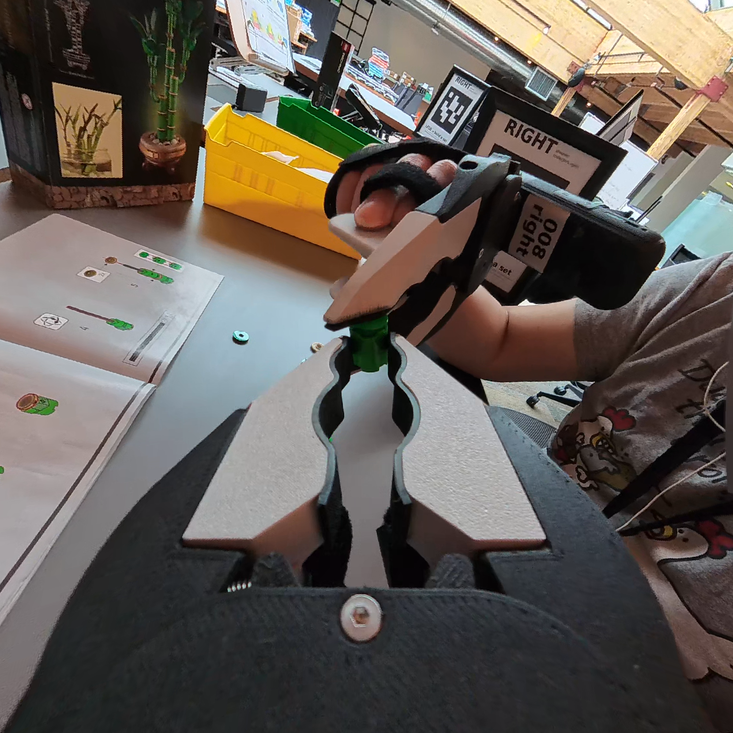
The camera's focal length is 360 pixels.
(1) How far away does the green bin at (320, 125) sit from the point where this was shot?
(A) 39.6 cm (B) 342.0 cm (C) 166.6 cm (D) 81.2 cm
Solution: (D)
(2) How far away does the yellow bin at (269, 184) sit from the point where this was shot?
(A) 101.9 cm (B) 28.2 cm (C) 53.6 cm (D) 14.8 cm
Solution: (C)
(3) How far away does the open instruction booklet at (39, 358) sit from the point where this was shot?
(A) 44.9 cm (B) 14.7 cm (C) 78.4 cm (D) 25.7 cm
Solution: (D)
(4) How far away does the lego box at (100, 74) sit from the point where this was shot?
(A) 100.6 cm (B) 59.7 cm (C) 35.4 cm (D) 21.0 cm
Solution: (C)
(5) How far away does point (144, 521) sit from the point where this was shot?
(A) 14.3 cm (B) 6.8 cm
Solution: (B)
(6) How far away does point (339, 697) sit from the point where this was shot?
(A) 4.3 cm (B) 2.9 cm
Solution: (A)
